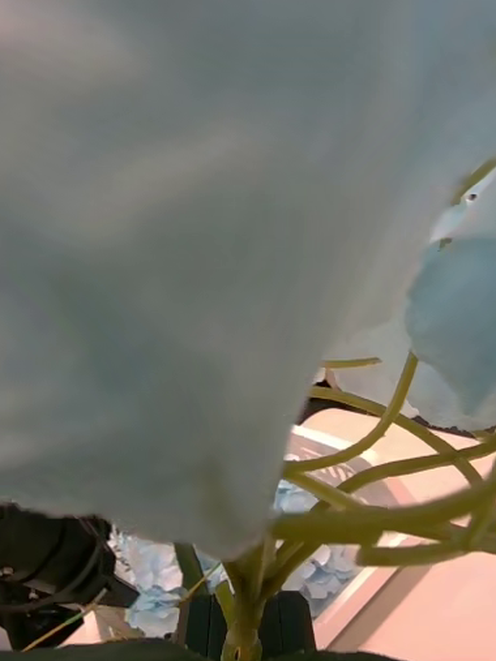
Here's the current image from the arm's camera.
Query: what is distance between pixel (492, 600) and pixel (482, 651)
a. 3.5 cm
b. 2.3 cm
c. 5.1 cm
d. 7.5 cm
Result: c.
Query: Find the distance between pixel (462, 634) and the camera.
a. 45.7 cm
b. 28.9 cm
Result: a.
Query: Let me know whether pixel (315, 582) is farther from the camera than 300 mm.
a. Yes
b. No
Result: a.
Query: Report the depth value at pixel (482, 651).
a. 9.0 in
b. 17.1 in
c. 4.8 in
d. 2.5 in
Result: b.
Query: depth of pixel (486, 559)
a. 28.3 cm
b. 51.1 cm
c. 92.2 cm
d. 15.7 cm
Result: b.
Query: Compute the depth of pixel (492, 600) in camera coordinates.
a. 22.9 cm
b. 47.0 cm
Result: b.
